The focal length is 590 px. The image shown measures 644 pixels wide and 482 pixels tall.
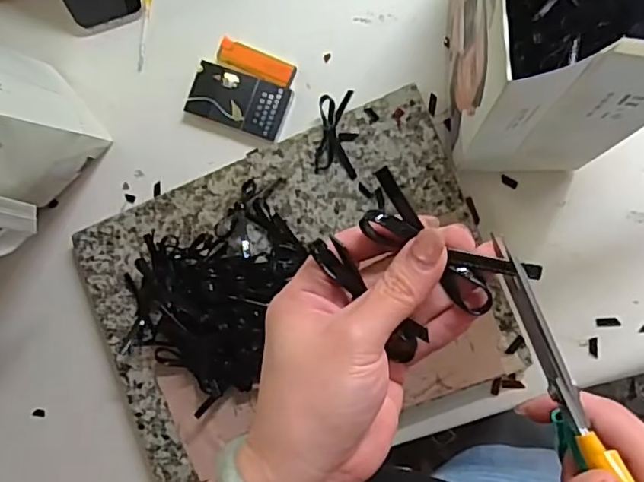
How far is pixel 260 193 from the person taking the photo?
559mm

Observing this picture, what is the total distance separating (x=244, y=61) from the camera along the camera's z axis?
1.906 ft

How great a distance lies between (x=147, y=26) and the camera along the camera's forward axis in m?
0.61

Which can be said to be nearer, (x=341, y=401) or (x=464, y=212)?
(x=341, y=401)

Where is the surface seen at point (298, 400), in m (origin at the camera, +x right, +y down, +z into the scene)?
(-0.010, 0.065, 0.238)

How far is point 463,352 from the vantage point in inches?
20.94

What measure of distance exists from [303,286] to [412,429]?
1.058 feet

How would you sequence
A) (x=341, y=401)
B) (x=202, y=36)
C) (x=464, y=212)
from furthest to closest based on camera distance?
1. (x=202, y=36)
2. (x=464, y=212)
3. (x=341, y=401)

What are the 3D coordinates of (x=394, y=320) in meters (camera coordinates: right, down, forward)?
(0.031, 0.034, 0.251)

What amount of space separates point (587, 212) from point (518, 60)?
0.517ft

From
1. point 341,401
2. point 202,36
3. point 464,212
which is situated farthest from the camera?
point 202,36

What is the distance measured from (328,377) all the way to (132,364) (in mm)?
401

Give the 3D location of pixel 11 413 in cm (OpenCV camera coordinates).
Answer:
(-33.7, 18.7, 63.6)

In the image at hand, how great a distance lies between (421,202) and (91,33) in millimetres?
381

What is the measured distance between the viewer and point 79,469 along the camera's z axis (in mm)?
629

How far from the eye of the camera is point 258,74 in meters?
0.58

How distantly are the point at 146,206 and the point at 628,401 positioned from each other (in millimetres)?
1039

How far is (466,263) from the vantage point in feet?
0.88

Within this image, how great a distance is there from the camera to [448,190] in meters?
0.54

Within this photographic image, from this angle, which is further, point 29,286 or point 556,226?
point 29,286

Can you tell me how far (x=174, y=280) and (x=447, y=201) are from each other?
0.27m

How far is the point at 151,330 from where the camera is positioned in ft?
1.85

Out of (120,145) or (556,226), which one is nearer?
(556,226)
